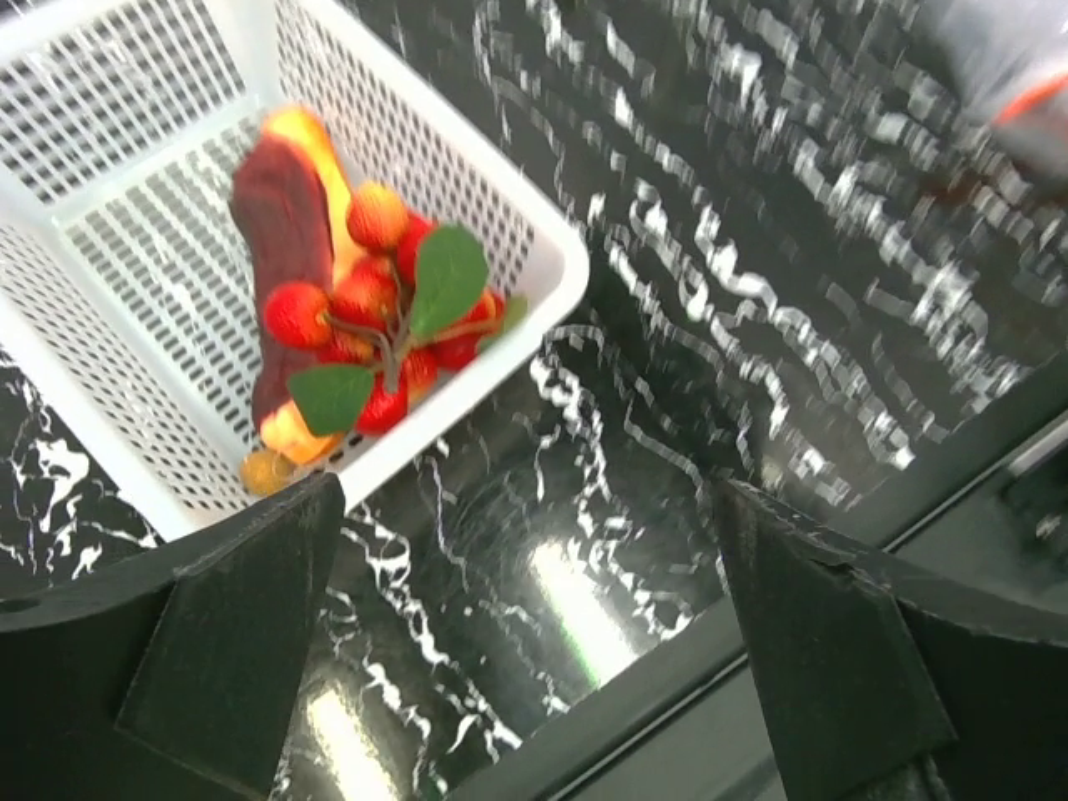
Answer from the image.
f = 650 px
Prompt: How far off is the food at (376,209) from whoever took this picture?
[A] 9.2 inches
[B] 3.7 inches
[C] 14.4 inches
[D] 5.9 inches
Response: [C]

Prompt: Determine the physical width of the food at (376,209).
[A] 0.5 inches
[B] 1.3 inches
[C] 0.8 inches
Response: [B]

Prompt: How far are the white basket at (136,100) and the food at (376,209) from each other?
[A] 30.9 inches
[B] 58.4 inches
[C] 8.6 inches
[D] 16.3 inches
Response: [C]

